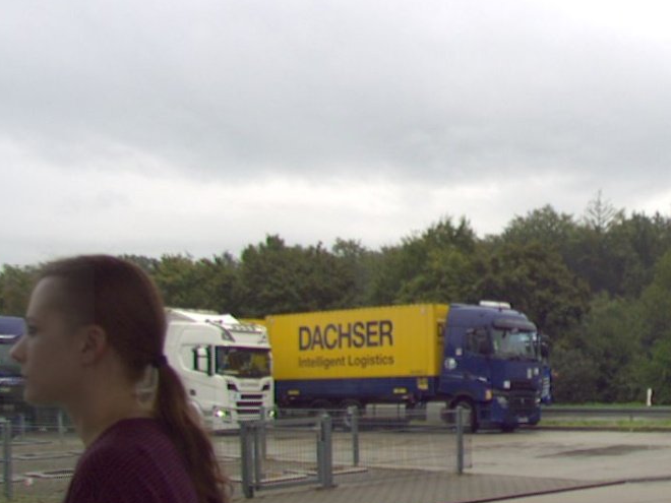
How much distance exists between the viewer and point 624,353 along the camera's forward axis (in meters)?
51.2

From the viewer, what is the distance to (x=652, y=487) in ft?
40.2

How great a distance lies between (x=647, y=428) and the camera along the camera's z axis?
29.6 metres

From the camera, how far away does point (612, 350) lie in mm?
51768

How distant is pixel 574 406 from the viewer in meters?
48.9

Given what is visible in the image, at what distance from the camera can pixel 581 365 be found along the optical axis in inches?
1908

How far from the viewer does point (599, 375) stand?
5080cm
